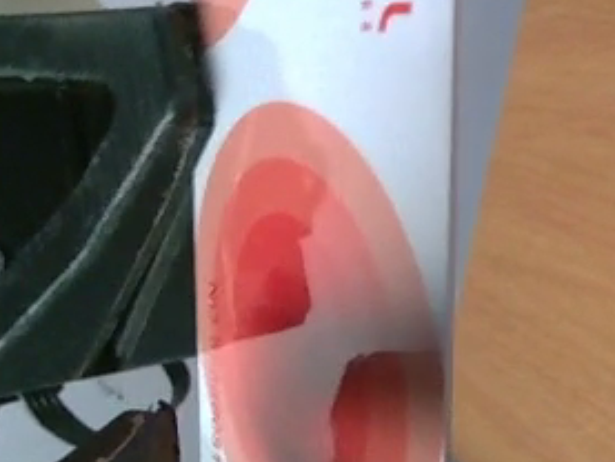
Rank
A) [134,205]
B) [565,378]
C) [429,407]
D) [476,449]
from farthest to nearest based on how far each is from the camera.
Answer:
[476,449], [565,378], [134,205], [429,407]

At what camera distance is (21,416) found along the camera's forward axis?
664mm

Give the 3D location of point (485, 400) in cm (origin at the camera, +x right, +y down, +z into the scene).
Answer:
(11.9, 11.3, 58.6)

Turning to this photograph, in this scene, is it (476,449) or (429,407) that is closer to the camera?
(429,407)

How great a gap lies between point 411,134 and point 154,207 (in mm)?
53

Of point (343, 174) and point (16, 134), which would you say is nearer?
point (343, 174)

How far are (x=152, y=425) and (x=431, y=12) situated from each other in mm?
50

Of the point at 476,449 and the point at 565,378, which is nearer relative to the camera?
the point at 565,378

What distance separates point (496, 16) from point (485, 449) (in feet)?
1.08

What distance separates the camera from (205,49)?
0.11m

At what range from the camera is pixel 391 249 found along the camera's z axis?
0.262 feet

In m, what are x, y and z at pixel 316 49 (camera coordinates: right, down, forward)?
(0.001, -0.018, 0.087)

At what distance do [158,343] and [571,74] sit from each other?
0.44m

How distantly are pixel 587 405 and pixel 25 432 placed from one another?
403 mm

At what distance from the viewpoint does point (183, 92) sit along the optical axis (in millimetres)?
104

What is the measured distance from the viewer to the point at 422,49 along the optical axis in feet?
0.24

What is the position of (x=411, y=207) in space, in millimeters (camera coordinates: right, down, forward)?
(9, -2, 77)

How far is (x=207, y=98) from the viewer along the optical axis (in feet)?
0.36

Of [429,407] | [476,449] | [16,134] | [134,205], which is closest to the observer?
[429,407]

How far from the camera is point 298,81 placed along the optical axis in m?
0.09

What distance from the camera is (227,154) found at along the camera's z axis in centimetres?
10.7

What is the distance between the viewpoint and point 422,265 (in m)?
0.08

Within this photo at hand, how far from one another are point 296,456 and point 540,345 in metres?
0.46
